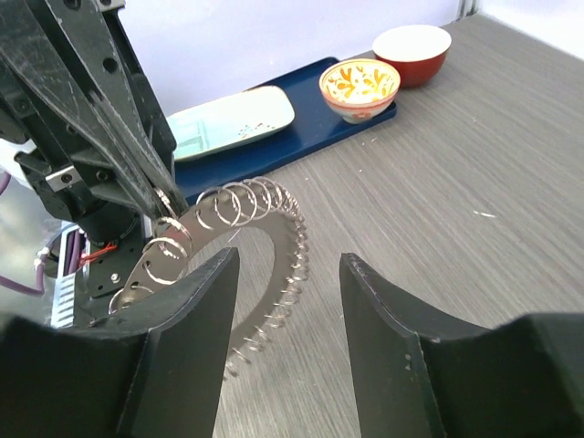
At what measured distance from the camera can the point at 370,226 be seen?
415mm

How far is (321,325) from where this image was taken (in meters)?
0.348

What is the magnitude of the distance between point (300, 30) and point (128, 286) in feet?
2.114

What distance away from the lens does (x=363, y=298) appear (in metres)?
0.102

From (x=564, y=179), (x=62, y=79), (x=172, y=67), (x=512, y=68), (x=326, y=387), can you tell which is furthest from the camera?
(x=172, y=67)

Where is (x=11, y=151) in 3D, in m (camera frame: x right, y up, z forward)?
(-0.279, 0.066, 0.350)

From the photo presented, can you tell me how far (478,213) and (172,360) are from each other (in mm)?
406

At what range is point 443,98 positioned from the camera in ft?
1.808

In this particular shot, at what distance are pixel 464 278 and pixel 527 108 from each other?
1.022ft

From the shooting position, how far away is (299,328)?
0.350 m

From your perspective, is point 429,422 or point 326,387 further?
point 326,387

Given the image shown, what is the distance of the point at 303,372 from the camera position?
1.056 feet

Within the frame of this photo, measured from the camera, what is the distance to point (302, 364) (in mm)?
327

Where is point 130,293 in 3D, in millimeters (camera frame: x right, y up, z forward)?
(-77, -35, 167)

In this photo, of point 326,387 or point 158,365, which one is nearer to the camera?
point 158,365

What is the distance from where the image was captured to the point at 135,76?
0.686 ft

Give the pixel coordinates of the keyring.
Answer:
(269, 229)

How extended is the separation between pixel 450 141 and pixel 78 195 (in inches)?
18.09
